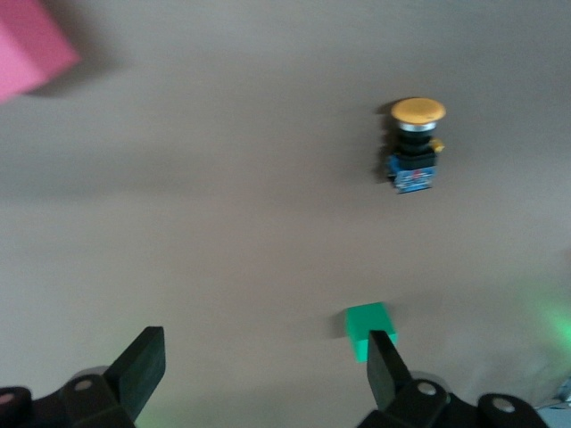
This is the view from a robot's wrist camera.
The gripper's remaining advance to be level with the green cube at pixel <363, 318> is 271 millimeters.
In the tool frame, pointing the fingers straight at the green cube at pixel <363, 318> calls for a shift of 106 millimeters right and 91 millimeters down.
